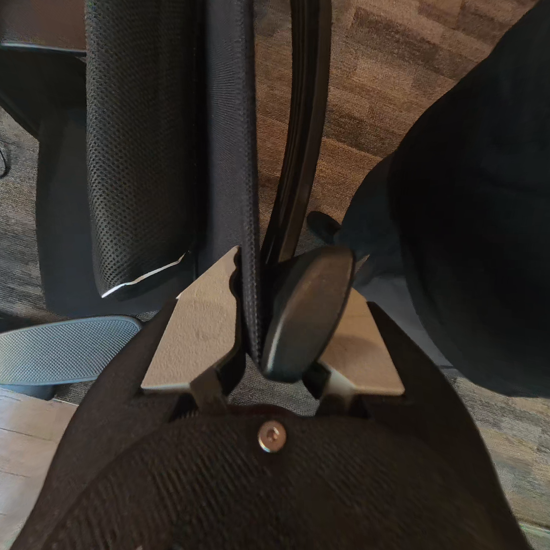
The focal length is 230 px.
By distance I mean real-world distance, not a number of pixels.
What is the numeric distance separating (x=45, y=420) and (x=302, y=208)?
4.723 ft

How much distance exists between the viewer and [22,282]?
38.46 inches

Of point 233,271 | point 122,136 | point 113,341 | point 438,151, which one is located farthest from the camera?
point 113,341

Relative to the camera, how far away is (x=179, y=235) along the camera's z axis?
0.663 ft

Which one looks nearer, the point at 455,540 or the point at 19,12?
the point at 455,540

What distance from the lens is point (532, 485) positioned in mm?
1120

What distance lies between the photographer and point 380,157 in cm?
111.1

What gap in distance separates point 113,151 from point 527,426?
1.85 meters

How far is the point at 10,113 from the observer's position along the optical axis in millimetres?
681

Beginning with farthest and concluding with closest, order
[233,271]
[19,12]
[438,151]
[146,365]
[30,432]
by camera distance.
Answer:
[30,432] → [19,12] → [438,151] → [233,271] → [146,365]

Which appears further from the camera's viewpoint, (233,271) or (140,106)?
(140,106)

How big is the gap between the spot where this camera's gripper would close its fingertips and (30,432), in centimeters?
145.5

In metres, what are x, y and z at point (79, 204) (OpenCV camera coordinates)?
(-0.489, -0.176, 0.577)

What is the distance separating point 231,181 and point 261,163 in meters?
1.05

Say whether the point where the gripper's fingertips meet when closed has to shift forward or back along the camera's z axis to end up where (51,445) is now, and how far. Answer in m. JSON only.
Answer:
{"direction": "forward", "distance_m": 0.808}

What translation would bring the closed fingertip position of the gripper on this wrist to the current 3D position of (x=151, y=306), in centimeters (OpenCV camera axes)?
(-27.1, 8.5, 35.6)

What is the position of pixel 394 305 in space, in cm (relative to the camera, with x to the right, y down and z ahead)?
(19.3, 4.9, 37.3)

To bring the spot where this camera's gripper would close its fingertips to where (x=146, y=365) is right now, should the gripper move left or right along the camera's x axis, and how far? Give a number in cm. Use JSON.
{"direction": "left", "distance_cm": 3.8}

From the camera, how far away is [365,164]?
43.51 inches

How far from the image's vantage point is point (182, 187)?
19.8cm

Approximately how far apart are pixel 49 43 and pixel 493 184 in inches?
26.70

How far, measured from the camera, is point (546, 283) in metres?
0.17

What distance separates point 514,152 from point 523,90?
1.72 inches

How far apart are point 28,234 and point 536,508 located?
8.737 feet

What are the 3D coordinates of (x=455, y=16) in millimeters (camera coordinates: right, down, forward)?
(903, -1297, 1158)

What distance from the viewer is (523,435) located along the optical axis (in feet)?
3.69

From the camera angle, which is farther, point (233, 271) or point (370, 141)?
point (370, 141)
